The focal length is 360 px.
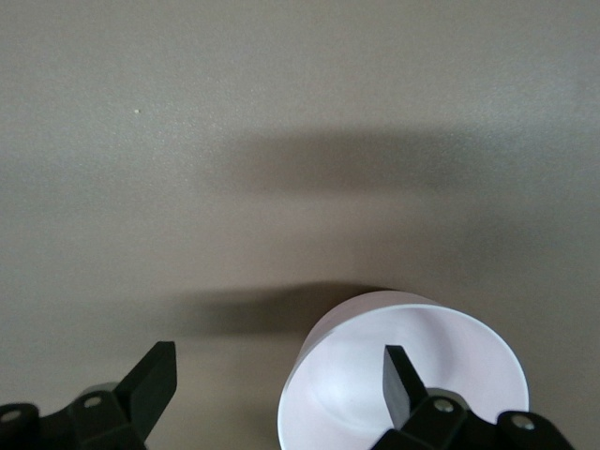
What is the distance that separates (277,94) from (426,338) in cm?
15.3

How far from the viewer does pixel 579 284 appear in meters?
0.203

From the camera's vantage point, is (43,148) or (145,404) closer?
(145,404)

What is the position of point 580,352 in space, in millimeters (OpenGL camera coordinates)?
(163, -72, -211)

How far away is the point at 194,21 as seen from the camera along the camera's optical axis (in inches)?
6.82

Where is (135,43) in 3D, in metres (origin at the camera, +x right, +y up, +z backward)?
(-0.081, 0.090, -0.174)

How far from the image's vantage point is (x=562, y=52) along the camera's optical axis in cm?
18.0

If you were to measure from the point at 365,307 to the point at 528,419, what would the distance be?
0.080 meters

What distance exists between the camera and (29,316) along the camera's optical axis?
0.654 ft

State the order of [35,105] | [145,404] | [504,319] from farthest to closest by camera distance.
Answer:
[504,319] → [35,105] → [145,404]

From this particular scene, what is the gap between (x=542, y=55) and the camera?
180mm

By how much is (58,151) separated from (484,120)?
218mm

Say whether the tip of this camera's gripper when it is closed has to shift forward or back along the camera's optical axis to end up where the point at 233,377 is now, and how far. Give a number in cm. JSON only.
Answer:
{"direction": "forward", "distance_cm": 4.5}

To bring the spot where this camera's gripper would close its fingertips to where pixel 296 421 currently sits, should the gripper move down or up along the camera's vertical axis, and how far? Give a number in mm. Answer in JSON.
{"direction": "down", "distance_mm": 37}

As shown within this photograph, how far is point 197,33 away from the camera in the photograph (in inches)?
6.86

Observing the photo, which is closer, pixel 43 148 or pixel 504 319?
pixel 43 148

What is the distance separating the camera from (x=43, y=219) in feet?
0.621

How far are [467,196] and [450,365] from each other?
0.306 ft

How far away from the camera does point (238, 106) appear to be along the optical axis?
181 mm

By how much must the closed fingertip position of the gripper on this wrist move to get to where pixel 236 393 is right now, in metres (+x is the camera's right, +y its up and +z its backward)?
(-0.028, -0.034, -0.047)

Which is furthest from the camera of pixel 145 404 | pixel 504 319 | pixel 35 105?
pixel 504 319

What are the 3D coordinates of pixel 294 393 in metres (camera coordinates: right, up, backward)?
(-0.004, -0.087, -0.191)

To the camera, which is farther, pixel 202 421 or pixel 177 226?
pixel 202 421

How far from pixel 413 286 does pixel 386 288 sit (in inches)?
0.60

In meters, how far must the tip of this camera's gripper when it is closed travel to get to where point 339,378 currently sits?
0.056

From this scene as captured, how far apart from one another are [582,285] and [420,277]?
0.306ft

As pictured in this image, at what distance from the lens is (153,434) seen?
21.5 centimetres
